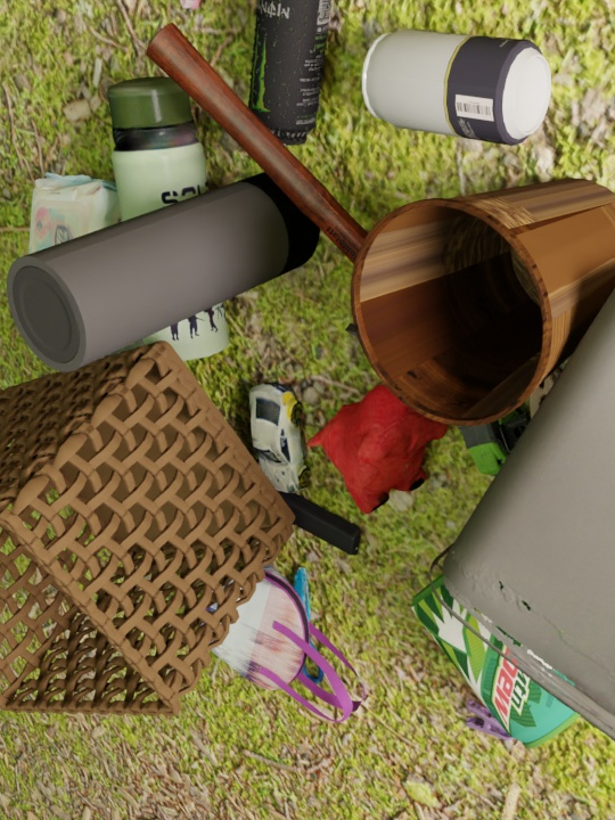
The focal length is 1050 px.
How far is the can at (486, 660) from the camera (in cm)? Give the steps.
Edges: (414, 595), (555, 736)
Physical size across the view ≈ 15.6 cm
Apparent size = √((555 − 414)² + (736 − 595)²) = 199 px
Depth = focal length × physical size / apparent size = 1050 × 15.6 / 199 = 82.3 cm
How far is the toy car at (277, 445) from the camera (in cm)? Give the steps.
Edges: (274, 383), (281, 492)
Physical size across the view ≈ 9.8 cm
Apparent size = √((281 − 274)² + (492 − 383)²) = 109 px
Depth = focal length × physical size / apparent size = 1050 × 9.8 / 109 = 94.4 cm
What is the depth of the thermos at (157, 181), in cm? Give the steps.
Edges: (149, 77), (187, 361)
Physical size across the view ≈ 24.4 cm
Apparent size = √((187 − 149)² + (361 − 77)²) = 287 px
Depth = focal length × physical size / apparent size = 1050 × 24.4 / 287 = 89.3 cm
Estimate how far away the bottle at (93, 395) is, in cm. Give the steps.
Edges: (145, 345), (57, 449)
Physical size across the view ≈ 13.6 cm
Apparent size = √((145 − 57)² + (449 − 345)²) = 136 px
Depth = focal length × physical size / apparent size = 1050 × 13.6 / 136 = 105.0 cm
